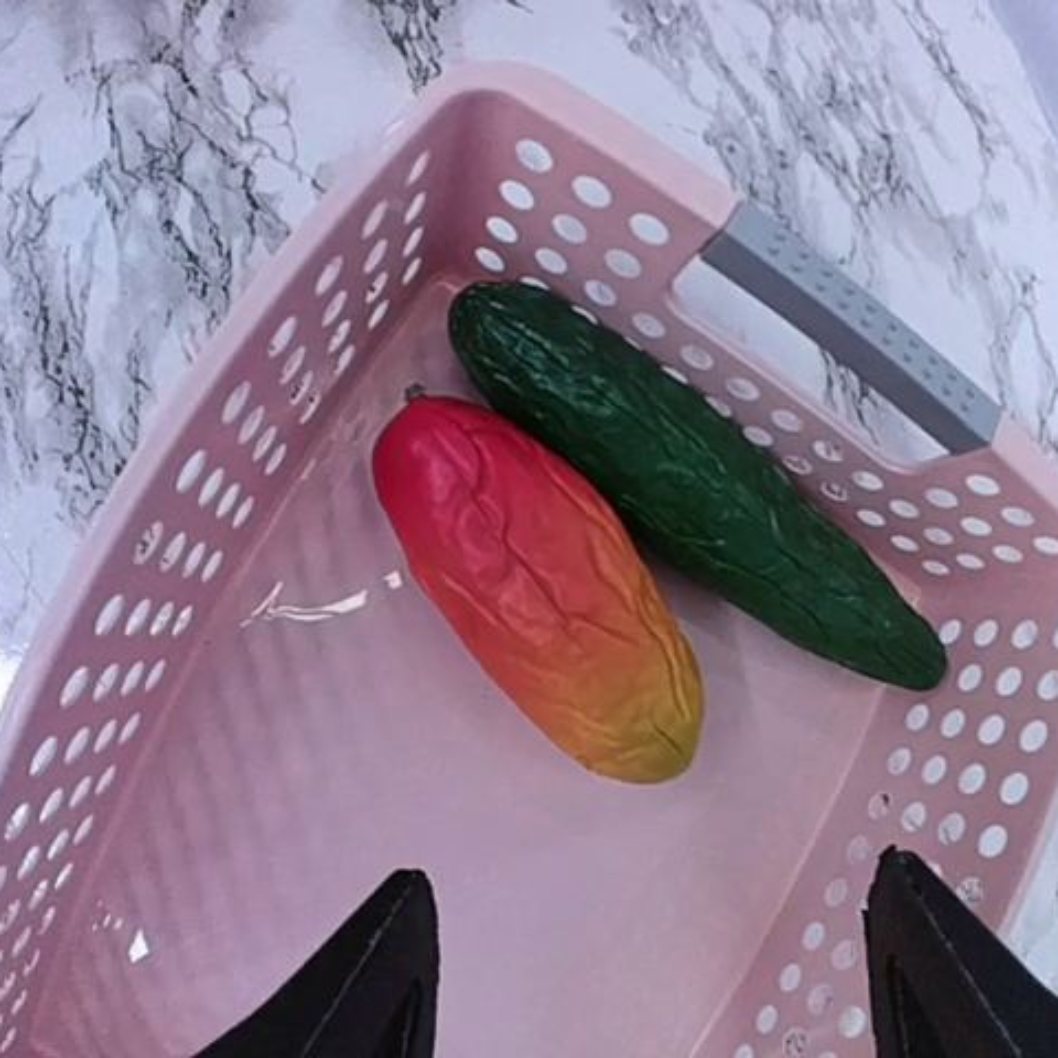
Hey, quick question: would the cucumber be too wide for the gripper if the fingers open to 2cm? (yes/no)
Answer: yes
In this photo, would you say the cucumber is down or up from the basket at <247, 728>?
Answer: up
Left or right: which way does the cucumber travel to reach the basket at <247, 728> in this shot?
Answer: left
